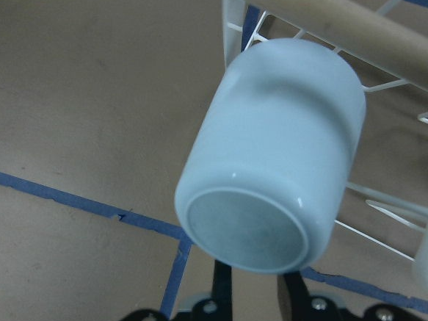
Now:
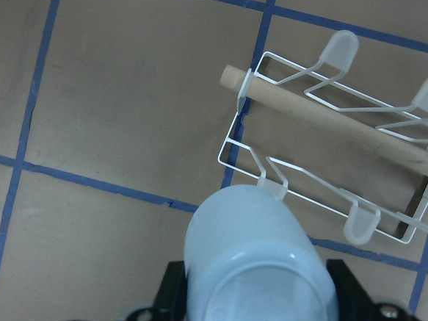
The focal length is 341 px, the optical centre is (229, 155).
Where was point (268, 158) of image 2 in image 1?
hidden
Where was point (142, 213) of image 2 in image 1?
[82, 228]
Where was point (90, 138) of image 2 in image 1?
[16, 120]
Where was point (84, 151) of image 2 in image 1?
[7, 138]
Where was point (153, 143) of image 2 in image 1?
[103, 131]
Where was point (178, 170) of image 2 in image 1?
[135, 170]
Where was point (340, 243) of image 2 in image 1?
[356, 281]
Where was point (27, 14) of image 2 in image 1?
out of view
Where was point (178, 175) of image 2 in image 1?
[135, 177]
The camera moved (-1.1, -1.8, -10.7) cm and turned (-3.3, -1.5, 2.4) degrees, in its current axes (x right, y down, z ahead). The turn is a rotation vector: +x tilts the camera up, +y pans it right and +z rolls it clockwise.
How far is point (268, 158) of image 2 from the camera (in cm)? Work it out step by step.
Same point in image 1: hidden, so can't triangulate
Depth ≈ 38.0 cm
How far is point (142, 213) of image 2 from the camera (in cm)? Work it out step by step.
Same point in image 1: (82, 228)
Lens distortion: small
Corrected for the turn = (82, 228) rotated by (3.3, 1.5, -2.4) degrees = (97, 213)
Disparity in x = 97 − 142 = -45 px
Pixels from centre = 97 − 229 = -132 px
Depth = (focal length × move right − pixels from centre × move ahead) / disparity = (341 × (-1.1) − (-132) × (-10.7)) / (-45) = (-375.1 − 1412.4) / (-45) = -1787.5 / (-45) = 39.7 cm
